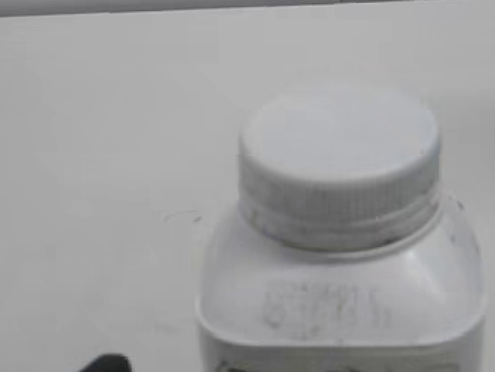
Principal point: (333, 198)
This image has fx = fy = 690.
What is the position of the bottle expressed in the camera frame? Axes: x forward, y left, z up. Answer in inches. (4.9, -0.1, -0.7)
